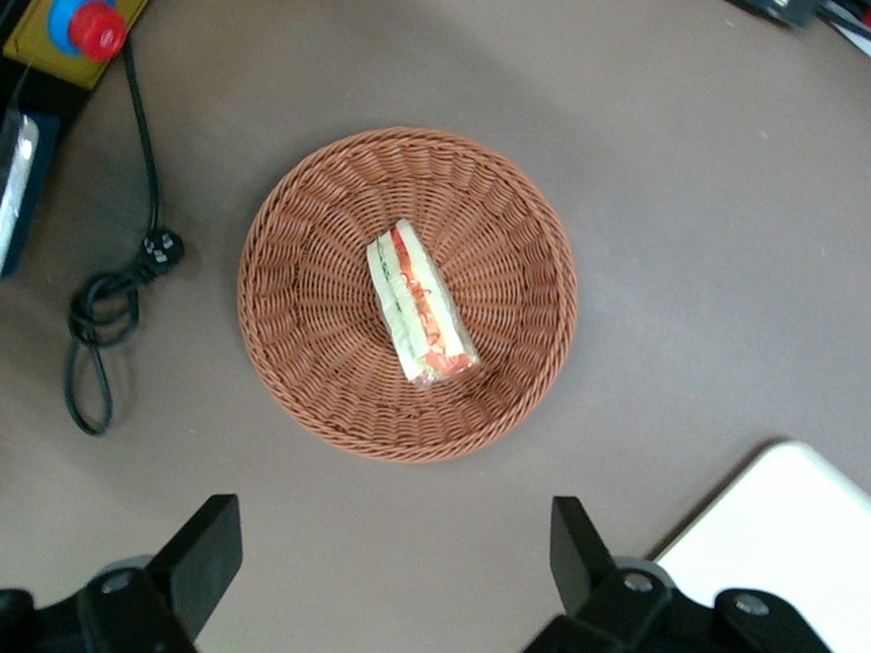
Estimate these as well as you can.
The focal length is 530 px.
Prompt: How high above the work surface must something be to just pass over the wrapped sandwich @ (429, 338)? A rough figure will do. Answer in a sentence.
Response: Its top is 13 centimeters up.

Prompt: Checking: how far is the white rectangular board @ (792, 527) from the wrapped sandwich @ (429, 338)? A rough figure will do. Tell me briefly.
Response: Straight line: 46 centimeters.

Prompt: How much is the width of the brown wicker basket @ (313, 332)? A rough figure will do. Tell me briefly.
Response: Just about 29 centimeters.

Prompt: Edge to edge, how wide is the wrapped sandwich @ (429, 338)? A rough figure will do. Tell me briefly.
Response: Probably around 5 centimeters.

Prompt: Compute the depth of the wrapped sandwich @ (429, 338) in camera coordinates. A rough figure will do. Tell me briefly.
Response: Close to 39 centimeters.

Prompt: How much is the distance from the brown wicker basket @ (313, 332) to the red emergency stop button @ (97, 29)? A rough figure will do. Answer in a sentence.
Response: It comes to 29 centimeters.

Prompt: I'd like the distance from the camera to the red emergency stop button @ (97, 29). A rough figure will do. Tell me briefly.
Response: Close to 40 centimeters.

